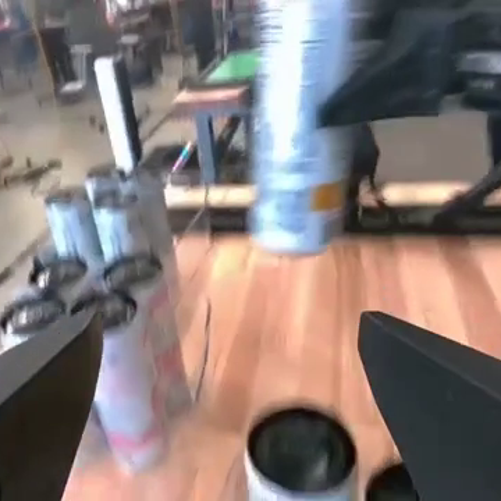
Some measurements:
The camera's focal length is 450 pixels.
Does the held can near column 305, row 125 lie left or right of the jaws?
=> Right.
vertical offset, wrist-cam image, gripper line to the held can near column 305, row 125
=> Up: 1.5 inches.
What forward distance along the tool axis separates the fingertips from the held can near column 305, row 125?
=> About 6.2 inches.
